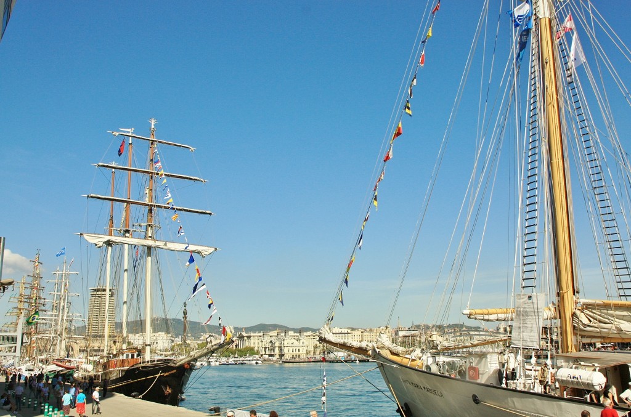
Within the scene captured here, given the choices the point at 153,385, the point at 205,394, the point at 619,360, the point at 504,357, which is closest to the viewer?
the point at 619,360

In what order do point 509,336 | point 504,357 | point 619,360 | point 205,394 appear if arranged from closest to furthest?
point 619,360 < point 504,357 < point 509,336 < point 205,394

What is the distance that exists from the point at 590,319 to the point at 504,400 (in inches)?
144

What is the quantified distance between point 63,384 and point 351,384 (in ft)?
154

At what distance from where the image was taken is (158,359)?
39.3m

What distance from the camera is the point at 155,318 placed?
4866 cm

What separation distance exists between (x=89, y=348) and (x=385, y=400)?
27014 mm

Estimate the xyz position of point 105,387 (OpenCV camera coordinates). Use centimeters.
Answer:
(-1170, 997, 3108)

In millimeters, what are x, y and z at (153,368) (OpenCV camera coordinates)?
(-10351, 10213, 35656)

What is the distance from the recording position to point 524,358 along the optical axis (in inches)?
621

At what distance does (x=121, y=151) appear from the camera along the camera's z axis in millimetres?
47844

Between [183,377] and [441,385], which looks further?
[183,377]

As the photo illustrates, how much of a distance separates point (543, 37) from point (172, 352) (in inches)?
1827

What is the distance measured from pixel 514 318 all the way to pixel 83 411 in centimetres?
1557

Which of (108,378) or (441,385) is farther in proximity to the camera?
(108,378)

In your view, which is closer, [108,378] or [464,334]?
[464,334]

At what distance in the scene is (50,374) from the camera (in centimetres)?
6166

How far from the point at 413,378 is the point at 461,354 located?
9.31ft

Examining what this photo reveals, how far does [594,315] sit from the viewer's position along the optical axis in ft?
50.6

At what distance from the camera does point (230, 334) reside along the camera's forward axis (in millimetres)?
36125

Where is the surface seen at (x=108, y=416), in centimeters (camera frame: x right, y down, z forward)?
(-815, 819, 2197)

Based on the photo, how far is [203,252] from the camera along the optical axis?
47.2 meters

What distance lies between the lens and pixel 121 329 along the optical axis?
4906 centimetres
